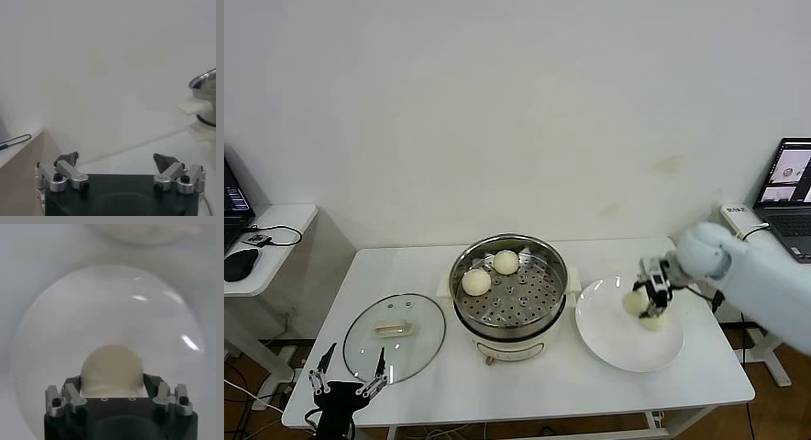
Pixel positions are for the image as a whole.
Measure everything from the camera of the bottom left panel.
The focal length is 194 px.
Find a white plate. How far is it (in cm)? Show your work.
Position in the image: (109, 300)
Opposite edges: (10, 363), (198, 328)
Size in the image = √((198 - 10)² + (363 - 328)²) = 191 px
Real size ≈ 30.0 cm
Distance = focal length × real size / size in the image = 194 × 30.0 / 191 = 30.5 cm
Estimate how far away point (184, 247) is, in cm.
35.5
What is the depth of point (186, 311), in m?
0.323
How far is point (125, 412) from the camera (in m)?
0.144
